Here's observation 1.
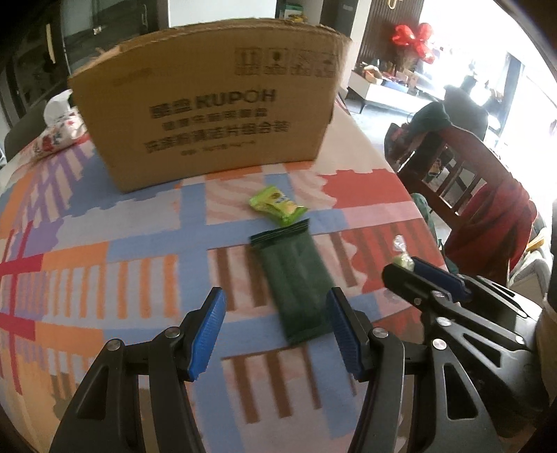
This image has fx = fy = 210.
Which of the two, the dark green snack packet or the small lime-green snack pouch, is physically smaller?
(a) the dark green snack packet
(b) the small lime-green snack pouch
(b) the small lime-green snack pouch
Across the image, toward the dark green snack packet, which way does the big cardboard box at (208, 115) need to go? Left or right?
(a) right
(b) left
(a) right
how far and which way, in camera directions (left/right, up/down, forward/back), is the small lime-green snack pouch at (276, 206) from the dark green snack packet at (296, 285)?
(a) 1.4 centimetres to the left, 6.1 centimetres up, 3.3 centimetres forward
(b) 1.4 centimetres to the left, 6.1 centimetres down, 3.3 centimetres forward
(a) 1.4 centimetres to the left, 6.1 centimetres up, 3.3 centimetres forward
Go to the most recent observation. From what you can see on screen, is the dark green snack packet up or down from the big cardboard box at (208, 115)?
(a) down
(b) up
(a) down
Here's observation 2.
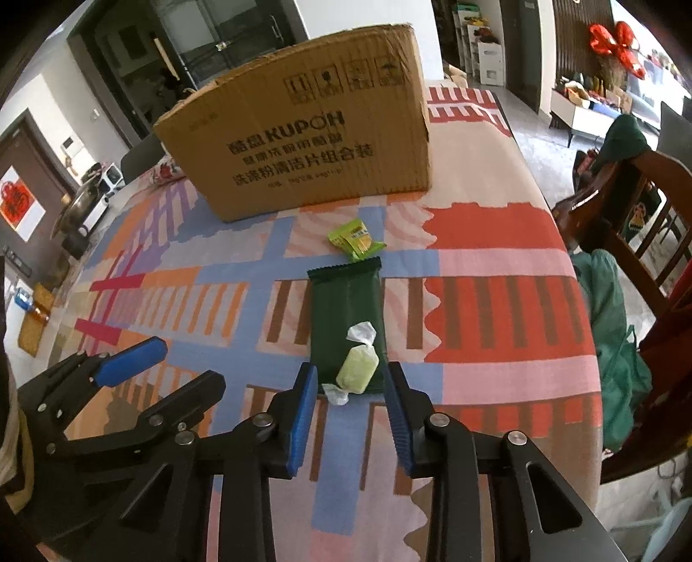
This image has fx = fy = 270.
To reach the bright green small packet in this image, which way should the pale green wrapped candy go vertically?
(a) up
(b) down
(a) up
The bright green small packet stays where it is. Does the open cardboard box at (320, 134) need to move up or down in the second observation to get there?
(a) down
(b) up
(a) down
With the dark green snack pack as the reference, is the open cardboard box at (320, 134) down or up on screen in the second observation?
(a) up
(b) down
(a) up
